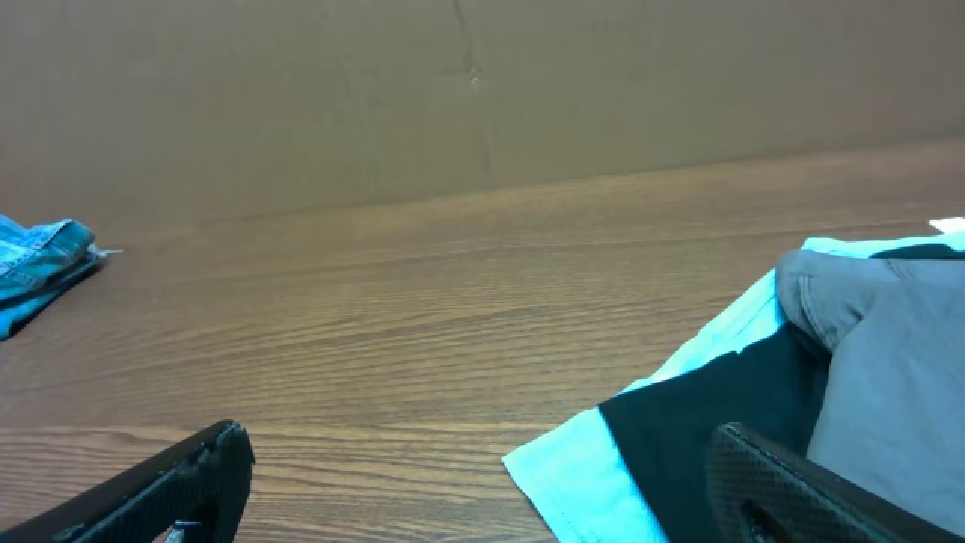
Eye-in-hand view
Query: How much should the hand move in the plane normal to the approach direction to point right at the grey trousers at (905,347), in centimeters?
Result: It's 21.0 cm right and 6.3 cm down in the gripper's frame.
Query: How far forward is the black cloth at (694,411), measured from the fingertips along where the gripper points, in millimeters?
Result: Roughly 150 mm.
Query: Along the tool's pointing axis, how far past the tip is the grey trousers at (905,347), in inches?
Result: Around 5.2 in to go.
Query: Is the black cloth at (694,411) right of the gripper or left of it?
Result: From what I can see, right.
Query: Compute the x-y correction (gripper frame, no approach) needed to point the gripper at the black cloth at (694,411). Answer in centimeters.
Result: The sideways and vertical offset from the gripper's axis to the black cloth at (694,411) is 12.3 cm right and 11.9 cm down.
